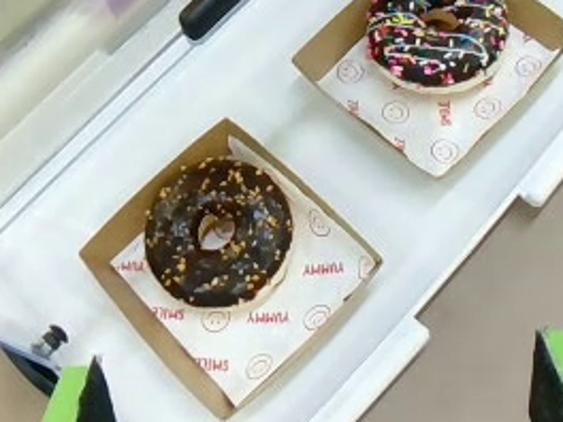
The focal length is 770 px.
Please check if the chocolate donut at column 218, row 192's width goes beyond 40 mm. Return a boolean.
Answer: True
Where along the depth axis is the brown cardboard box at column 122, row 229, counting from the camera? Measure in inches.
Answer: About 18.7 in
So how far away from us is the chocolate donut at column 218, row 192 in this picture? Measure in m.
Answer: About 0.467 m
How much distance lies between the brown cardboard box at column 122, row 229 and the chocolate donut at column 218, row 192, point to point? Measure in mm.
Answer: About 67 mm
